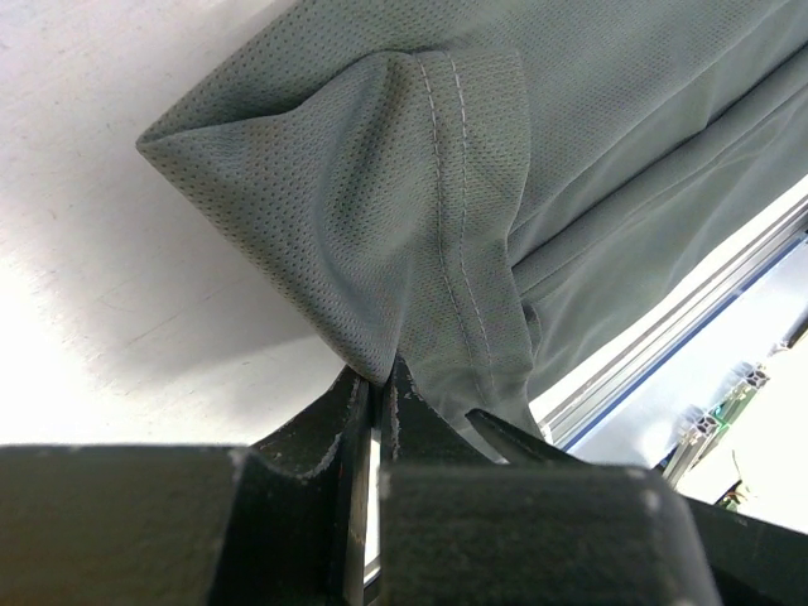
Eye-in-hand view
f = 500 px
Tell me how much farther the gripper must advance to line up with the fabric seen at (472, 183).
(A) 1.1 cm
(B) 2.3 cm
(B)
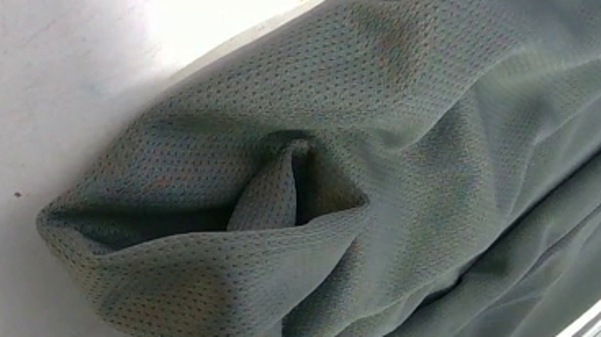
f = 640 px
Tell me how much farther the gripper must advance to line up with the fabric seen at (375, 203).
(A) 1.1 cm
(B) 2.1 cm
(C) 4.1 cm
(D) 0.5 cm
(B)
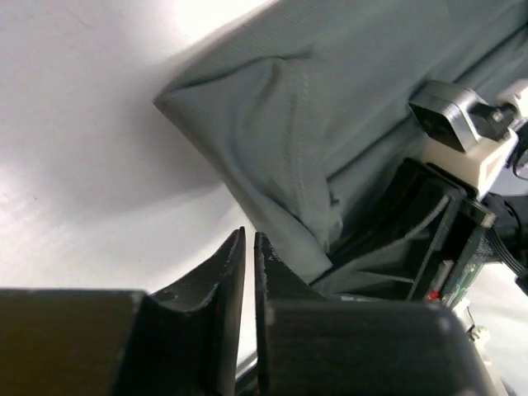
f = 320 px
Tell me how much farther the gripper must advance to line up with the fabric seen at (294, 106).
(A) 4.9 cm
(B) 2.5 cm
(A)
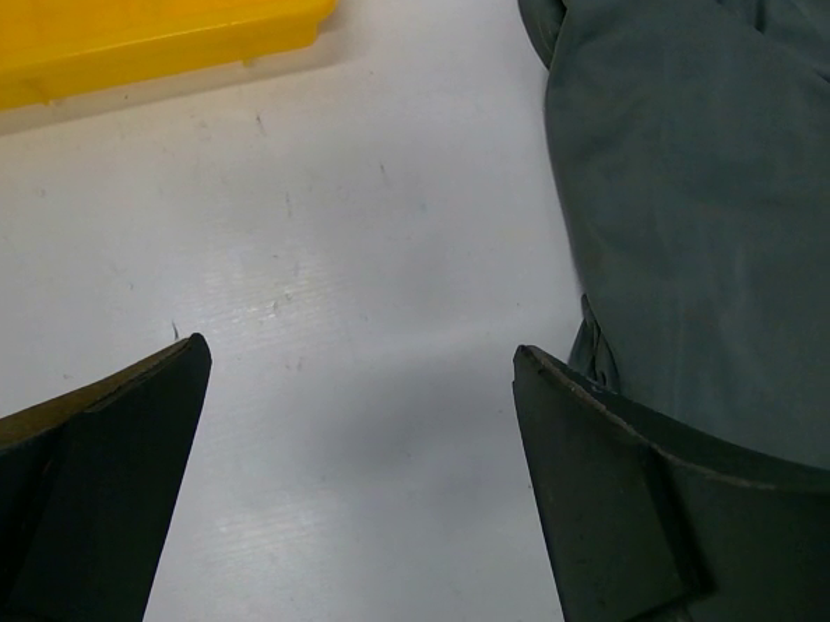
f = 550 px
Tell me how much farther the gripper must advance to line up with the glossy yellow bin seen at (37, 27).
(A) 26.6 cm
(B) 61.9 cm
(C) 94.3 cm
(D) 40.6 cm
(A)
